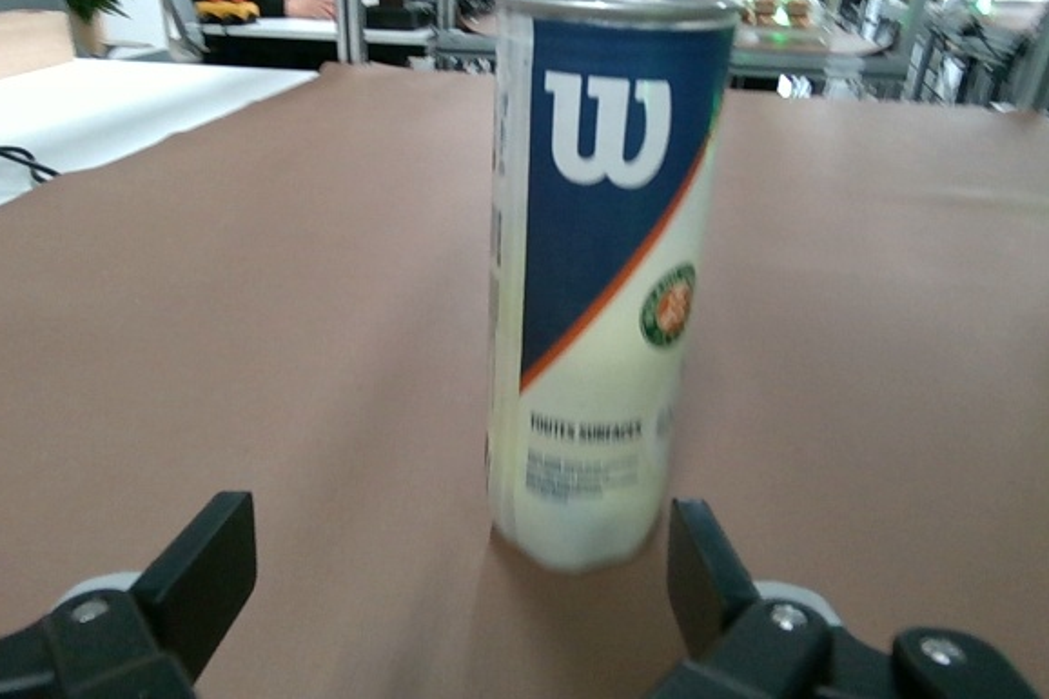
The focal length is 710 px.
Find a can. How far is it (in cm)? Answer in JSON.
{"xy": [599, 265], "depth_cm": 21.2}
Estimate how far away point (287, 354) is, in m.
0.417
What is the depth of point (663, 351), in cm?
23.2
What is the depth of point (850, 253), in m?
0.581
